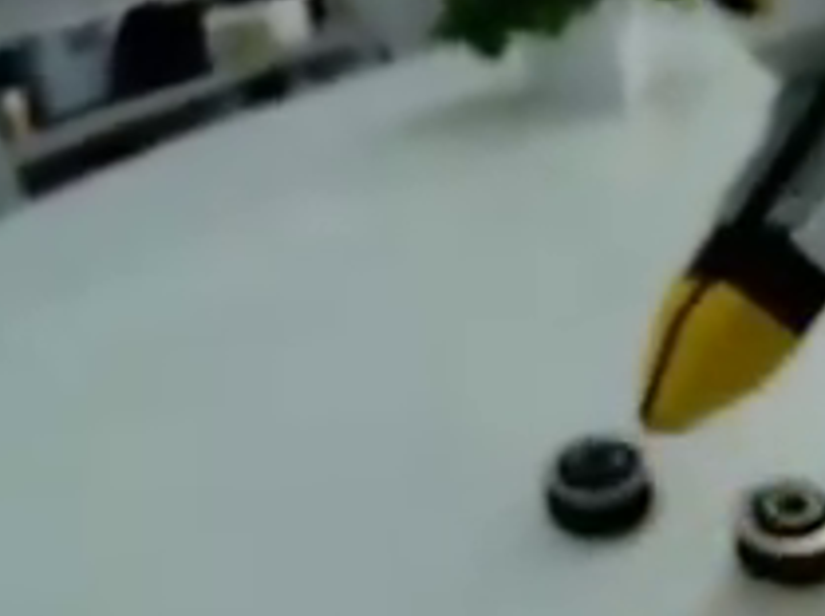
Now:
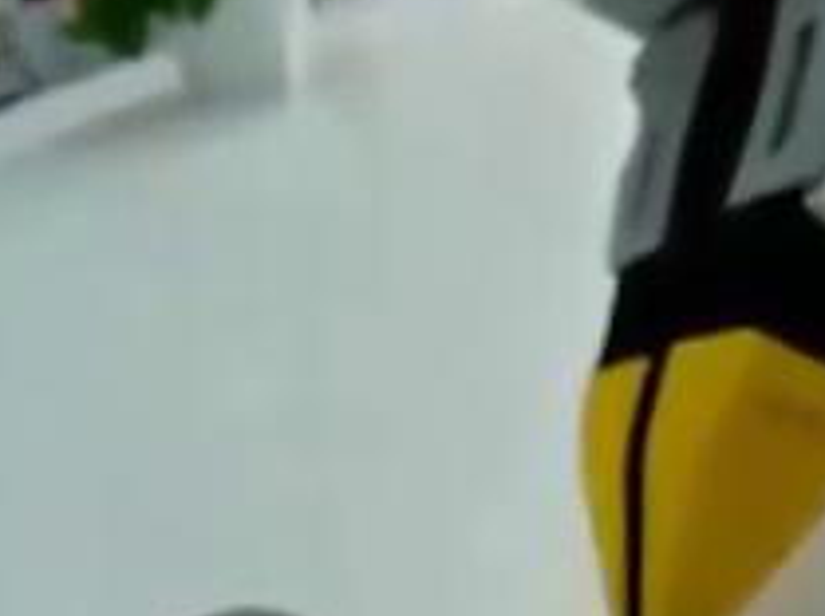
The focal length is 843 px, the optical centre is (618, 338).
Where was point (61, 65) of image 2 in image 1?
[414, 43]
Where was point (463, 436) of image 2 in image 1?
hidden
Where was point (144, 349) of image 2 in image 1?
[530, 296]
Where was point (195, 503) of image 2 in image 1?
[570, 388]
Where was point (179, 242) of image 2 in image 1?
[548, 224]
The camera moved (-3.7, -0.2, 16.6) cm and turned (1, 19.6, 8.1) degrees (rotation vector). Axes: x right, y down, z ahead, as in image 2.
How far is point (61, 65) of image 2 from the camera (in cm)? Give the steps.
Match in image 1: (414, 43)
Lens distortion: too large to triangulate
Estimated depth ≈ 106.3 cm
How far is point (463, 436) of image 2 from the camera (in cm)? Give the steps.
Match in image 1: hidden, so can't triangulate
Estimated depth ≈ 23.2 cm
